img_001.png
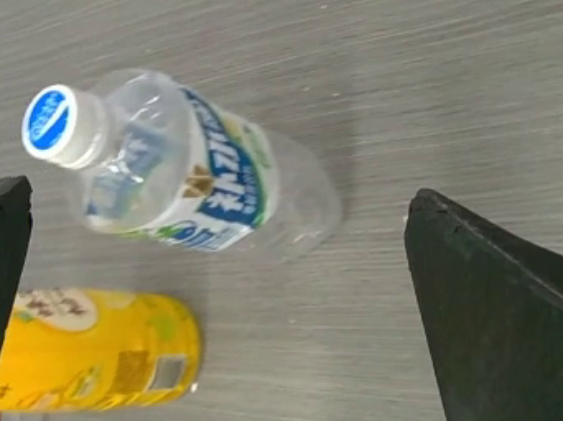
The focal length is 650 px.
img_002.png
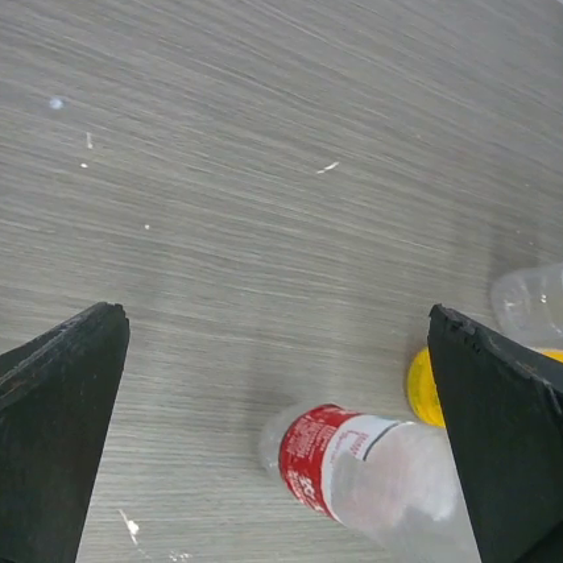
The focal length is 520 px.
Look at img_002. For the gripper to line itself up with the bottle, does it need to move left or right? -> Right
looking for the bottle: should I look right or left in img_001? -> Left
